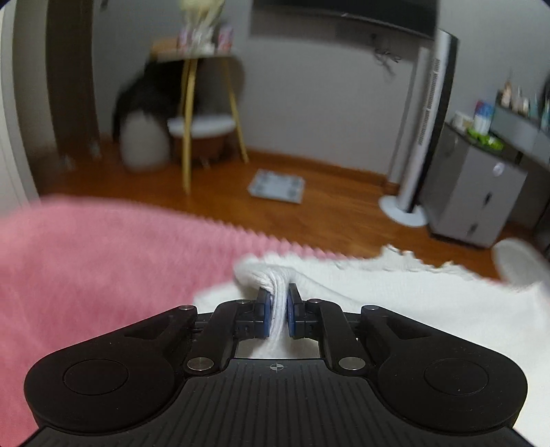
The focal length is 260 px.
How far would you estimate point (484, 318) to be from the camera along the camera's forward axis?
0.527 ft

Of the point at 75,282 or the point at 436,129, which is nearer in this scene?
the point at 75,282

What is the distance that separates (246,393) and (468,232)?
1301 mm

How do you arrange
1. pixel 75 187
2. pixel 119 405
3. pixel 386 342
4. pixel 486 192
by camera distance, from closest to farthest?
pixel 119 405 < pixel 386 342 < pixel 486 192 < pixel 75 187

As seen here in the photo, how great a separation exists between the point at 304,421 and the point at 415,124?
4.649 ft

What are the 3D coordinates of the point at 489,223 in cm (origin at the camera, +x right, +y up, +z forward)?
(101.2, 2.2, 90.0)

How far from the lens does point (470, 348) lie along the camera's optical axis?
5.5 centimetres

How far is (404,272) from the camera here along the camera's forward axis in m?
0.201

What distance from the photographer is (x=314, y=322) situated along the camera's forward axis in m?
0.098

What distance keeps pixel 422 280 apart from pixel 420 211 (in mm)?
1194

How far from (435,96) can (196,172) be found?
1277 millimetres

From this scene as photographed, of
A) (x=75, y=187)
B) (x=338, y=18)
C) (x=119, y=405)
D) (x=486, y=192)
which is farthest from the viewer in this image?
(x=75, y=187)

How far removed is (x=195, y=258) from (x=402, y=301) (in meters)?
0.187

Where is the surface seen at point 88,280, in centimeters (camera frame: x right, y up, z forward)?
(-17.7, -5.0, 19.3)

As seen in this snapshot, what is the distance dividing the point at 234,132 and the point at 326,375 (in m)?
1.523

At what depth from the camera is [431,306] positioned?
0.173 m

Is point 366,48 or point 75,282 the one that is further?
point 366,48

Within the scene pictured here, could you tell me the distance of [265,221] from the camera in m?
1.078

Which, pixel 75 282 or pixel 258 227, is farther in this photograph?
pixel 258 227

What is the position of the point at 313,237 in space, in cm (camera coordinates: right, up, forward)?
(15.4, -3.7, 102.2)

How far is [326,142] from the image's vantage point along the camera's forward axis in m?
1.389

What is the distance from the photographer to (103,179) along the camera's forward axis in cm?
132.6

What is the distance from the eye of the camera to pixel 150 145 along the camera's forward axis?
1.288 m
